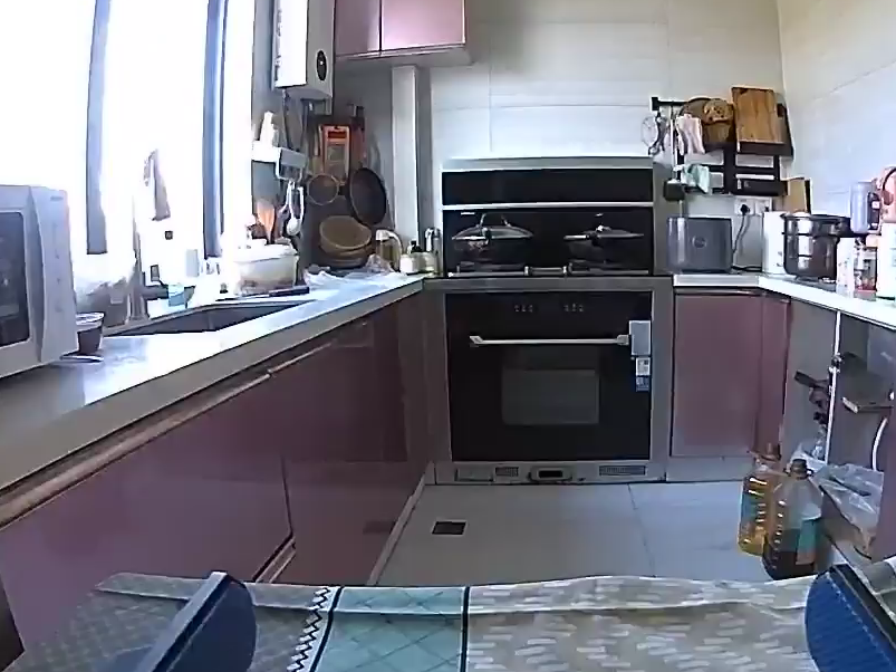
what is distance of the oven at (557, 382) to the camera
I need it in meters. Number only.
2.560
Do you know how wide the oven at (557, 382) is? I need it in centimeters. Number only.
82.7
